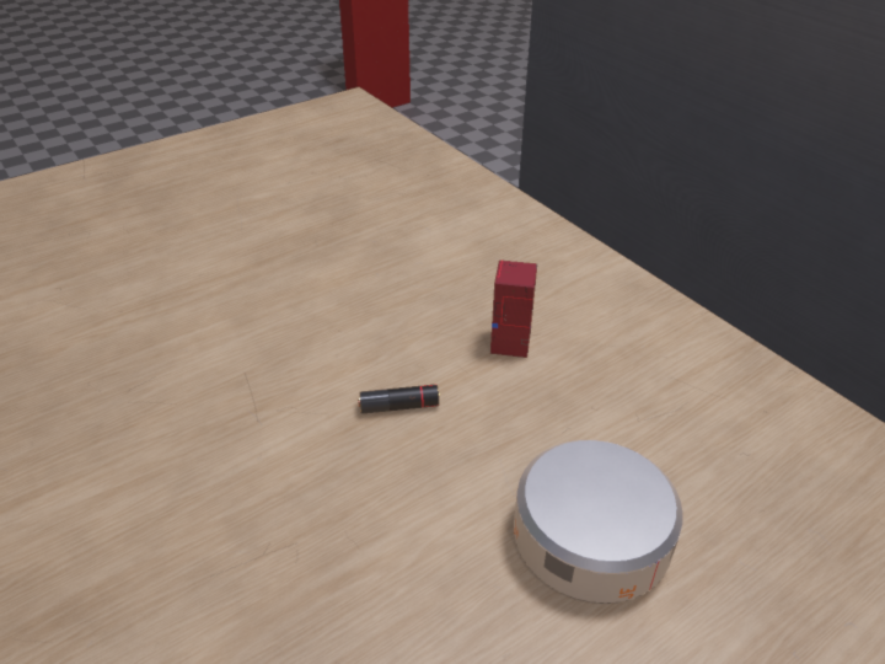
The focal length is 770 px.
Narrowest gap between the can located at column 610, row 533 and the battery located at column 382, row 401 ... 0.084 m
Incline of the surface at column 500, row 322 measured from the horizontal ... 90°
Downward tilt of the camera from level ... 40°
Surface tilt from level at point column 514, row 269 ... 0°
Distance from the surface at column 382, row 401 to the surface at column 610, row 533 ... 0.167 m
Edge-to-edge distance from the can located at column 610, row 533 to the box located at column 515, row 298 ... 0.105 m
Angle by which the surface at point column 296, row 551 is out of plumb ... 90°
